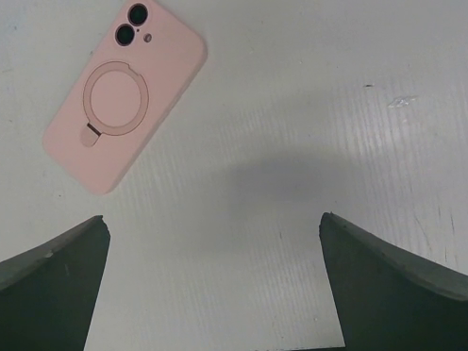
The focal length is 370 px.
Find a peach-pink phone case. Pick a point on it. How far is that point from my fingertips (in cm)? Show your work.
Where the fingertips would meet: at (213, 222), depth: about 14.9 cm
Peach-pink phone case: at (131, 84), depth: about 27.8 cm
Forward = object depth - fingertip depth = 27.8 - 14.9 = 12.9 cm
Right of the fingertips: about -6.3 cm
Down from the fingertips: about -8.9 cm
Straight-line distance = sqrt(forward^2 + right^2 + down^2) = sqrt(12.9^2 + (-6.3)^2 + (-8.9)^2) = 16.9 cm
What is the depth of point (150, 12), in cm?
26.7
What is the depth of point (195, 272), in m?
0.291
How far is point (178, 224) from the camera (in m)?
0.291
